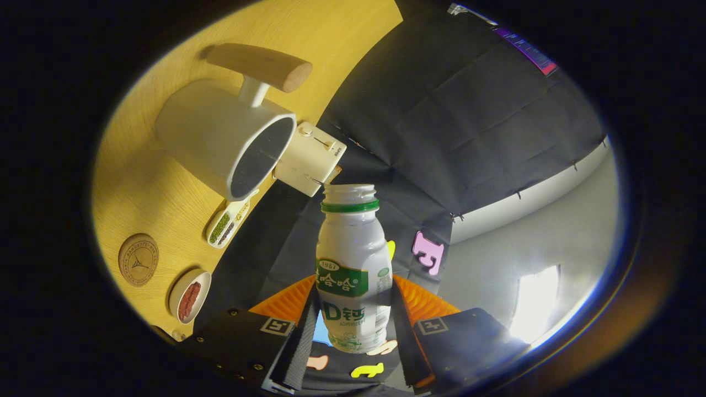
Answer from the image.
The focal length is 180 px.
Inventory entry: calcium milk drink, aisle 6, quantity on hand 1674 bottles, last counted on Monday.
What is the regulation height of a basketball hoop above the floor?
10 feet (about 3.05 metres)
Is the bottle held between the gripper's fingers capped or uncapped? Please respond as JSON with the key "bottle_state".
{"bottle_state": "uncapped"}
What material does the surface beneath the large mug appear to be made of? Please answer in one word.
Wood
From where this photo was taken, how far away is the white cup located at (220, 138) (centimetres)? A rough figure will do.
7cm.
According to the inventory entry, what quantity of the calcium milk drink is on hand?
1674 bottles
how far apart the little juice bottle located at (353, 270) and the spot at pixel (276, 209)
(in centimetres) A rough figure will do.
65cm.
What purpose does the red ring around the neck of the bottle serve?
The ring around the neck of the bottle is green, not red.
